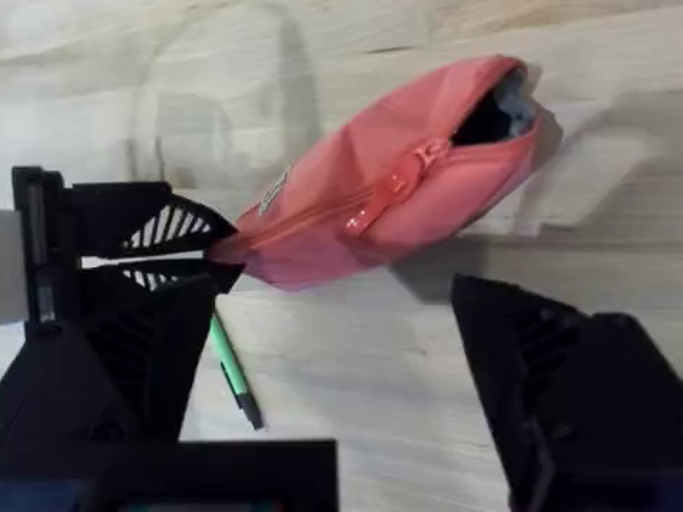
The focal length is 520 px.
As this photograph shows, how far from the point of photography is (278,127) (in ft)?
1.305

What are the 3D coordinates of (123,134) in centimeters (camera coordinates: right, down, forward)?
(-19.9, -11.1, 46.6)

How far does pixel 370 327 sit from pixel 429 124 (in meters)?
0.168

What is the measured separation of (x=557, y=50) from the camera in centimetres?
31.2

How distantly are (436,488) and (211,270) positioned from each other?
9.01 inches

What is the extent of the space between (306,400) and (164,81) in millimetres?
294

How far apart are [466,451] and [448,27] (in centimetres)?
28.9

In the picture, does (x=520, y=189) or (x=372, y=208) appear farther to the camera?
(x=520, y=189)

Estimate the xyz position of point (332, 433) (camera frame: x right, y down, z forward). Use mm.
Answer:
(-8, 141, 416)

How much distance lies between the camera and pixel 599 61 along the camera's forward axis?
30.3 cm

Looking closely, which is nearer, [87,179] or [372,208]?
[372,208]

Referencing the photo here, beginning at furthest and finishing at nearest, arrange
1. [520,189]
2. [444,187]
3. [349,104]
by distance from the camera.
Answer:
[349,104], [520,189], [444,187]

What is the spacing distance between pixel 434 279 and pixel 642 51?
181 millimetres

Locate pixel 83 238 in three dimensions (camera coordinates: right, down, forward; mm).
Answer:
(-141, -10, 281)

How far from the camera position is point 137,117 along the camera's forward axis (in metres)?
0.456

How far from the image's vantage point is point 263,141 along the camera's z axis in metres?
0.405

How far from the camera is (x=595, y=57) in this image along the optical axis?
304mm

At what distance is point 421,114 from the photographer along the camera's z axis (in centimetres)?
28.4

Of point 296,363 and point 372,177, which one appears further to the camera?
point 296,363

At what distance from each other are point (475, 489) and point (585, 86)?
27.8cm

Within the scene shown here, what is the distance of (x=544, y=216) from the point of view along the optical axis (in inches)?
12.91

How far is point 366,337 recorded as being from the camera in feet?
1.285

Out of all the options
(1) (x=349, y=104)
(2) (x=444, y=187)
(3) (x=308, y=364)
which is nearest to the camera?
(2) (x=444, y=187)
